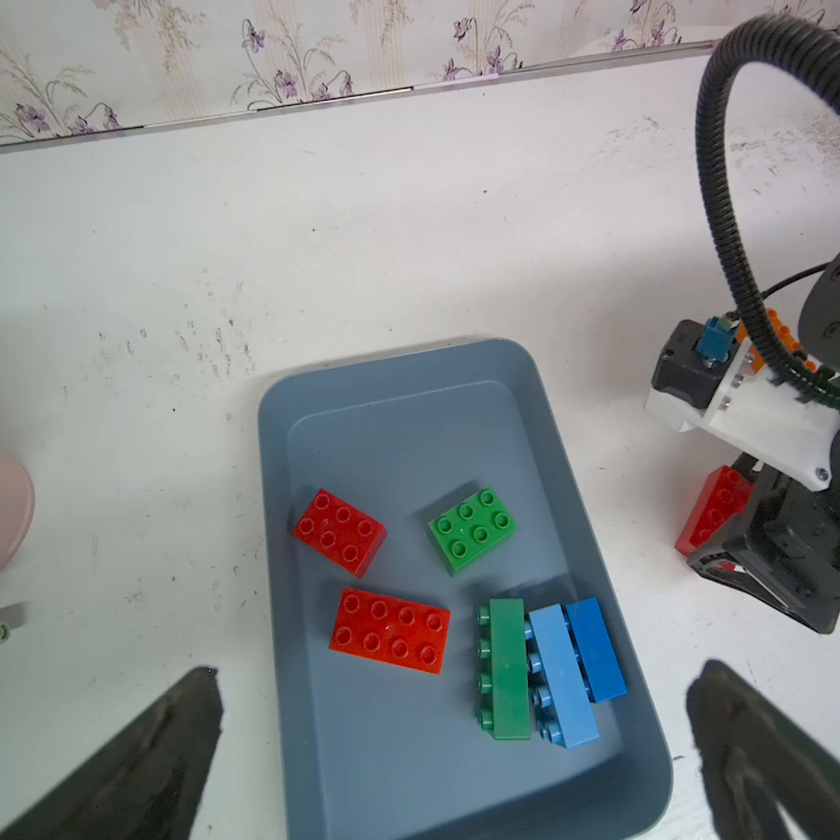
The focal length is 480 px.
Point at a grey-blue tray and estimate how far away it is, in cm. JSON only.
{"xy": [418, 428], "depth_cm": 34.5}
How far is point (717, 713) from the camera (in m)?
0.086
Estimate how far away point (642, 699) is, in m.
0.252
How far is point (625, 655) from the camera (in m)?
0.262
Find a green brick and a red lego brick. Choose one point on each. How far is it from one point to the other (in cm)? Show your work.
Green brick: at (475, 525), depth ≈ 29.4 cm
Red lego brick: at (394, 631), depth ≈ 26.7 cm
Gap in the image plane ≈ 6.8 cm
Depth gap = 29.4 - 26.7 = 2.7 cm
Total distance = √(gap in the image plane² + depth gap²) = √(6.8² + 2.7²) = 7.3 cm
